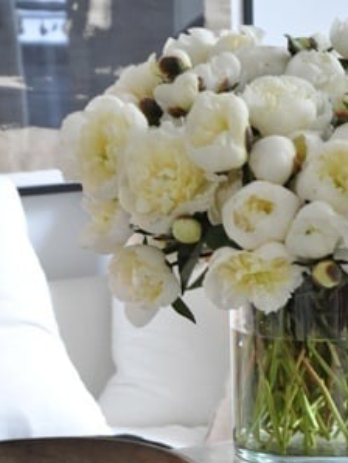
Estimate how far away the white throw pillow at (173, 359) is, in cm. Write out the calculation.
Opposite edges: (194, 291), (193, 426)
Real size ≈ 20.9 cm
Size in pixels = √((194 − 193)² + (426 − 291)²) = 135 px
Focal length ≈ 2600 px
Distance from the camera = focal length × real size ÷ size in pixels = 2600 × 20.9 ÷ 135 = 402.5 cm
